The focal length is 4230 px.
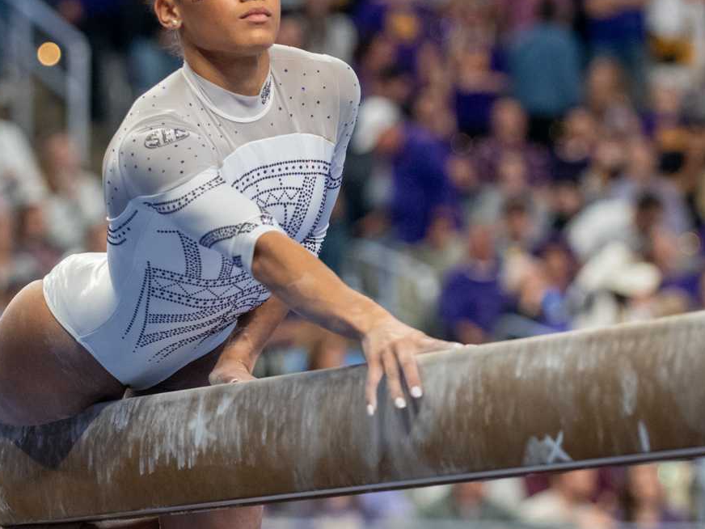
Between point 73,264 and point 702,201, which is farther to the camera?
point 702,201

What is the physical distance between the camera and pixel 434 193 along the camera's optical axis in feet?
66.4

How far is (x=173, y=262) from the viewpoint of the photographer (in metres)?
6.40

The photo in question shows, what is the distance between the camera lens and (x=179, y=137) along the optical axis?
6213 millimetres

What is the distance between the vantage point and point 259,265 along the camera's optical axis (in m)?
5.94

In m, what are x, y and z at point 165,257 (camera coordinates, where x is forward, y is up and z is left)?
(6.38, 0.01, 0.28)

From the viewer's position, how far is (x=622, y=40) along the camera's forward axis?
23.4 metres

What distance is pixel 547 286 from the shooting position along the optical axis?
732 inches

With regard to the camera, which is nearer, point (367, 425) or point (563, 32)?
point (367, 425)

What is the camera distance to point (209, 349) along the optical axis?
277 inches

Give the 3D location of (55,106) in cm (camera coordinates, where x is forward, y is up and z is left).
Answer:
(2321, 87, 163)

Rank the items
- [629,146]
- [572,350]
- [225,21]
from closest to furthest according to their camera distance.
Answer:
[572,350] → [225,21] → [629,146]

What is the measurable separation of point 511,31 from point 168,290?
54.9 ft

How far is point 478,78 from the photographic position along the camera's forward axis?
873 inches

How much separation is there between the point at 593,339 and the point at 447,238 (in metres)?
14.2

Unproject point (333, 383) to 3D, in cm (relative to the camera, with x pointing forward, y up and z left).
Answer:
(585, -16, 3)

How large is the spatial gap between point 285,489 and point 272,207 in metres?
0.75

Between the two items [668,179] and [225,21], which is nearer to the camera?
[225,21]

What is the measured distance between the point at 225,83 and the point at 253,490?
78cm

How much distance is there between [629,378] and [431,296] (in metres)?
13.9

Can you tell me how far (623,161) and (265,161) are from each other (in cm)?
1449

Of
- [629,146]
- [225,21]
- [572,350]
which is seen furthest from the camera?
[629,146]

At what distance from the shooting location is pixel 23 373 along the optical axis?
22.6 feet
